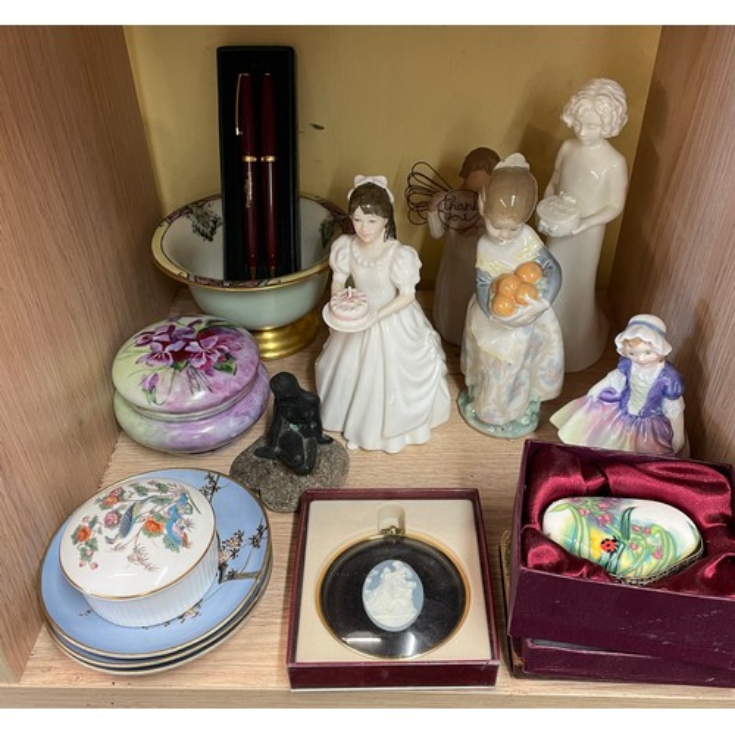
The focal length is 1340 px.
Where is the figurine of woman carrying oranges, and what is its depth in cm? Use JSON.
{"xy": [512, 312], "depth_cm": 86.0}
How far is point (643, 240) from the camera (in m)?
0.971
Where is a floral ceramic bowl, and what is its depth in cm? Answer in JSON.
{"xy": [252, 299], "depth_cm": 93.9}
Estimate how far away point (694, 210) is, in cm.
87.1
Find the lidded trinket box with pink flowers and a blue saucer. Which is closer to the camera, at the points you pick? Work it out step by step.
Lidded trinket box with pink flowers: at (188, 384), depth: about 87.6 cm
Blue saucer: at (197, 619), depth: about 79.0 cm
Depths: 79.0 < 87.6
Closer to the camera: blue saucer
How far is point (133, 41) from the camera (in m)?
0.957
